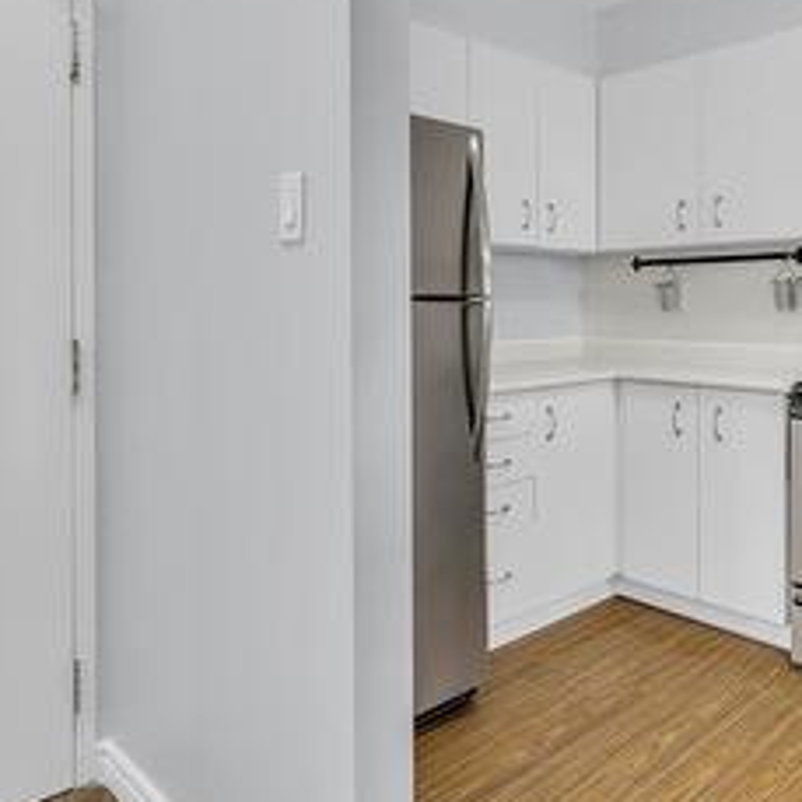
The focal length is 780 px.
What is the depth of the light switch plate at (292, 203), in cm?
136.6
